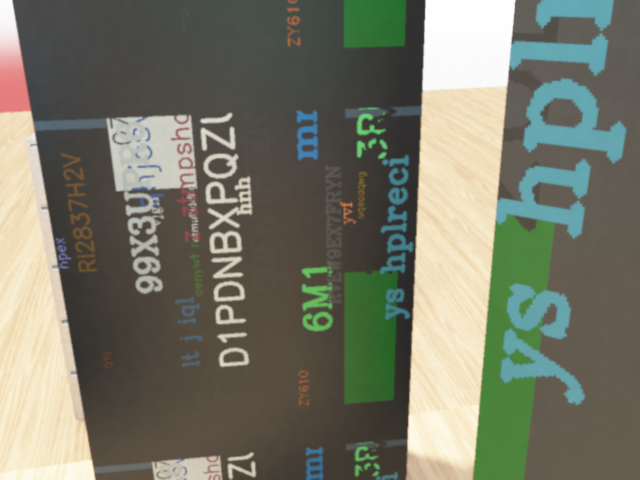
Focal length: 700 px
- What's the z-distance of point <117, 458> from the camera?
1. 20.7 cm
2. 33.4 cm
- 1
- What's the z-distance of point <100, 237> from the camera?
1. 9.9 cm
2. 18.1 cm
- 2
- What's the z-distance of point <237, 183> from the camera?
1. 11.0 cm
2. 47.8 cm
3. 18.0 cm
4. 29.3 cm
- 3
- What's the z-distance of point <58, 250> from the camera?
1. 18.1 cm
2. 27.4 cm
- 1
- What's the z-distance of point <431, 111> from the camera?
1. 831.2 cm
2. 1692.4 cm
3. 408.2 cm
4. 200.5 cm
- 3
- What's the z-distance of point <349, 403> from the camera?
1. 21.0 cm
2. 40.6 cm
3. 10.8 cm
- 1
